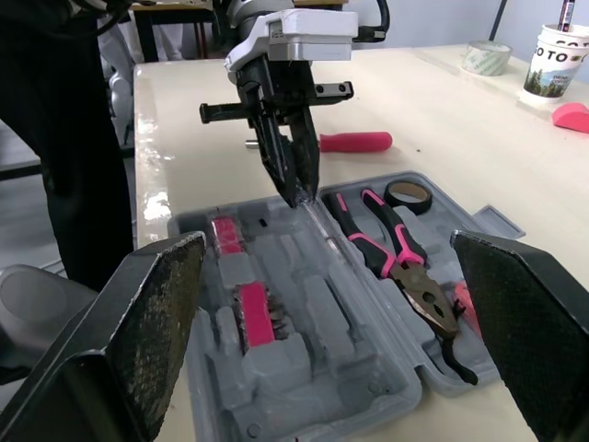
**Question:** What depth does the camera see the spot at pixel 185,329 at? [meters] Answer in JSON.
**Answer:** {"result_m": 0.084}

**Question:** How far into the scene is the spot at pixel 95,60, counting from the camera? [meters] Answer in JSON.
**Answer:** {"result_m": 0.683}

**Question:** Distance between the spot at pixel 471,294 and the spot at pixel 185,329 please
[meters] Answer in JSON.
**Answer:** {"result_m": 0.072}

**Question:** Tell me how far into the scene the spot at pixel 143,250 sits, measured from the camera. [meters] Answer in JSON.
**Answer:** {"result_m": 0.077}

